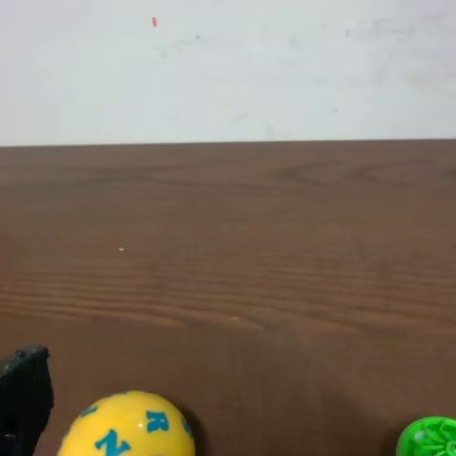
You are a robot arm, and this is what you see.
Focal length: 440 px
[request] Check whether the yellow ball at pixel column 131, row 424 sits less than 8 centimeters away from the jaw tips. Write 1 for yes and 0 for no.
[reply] 0
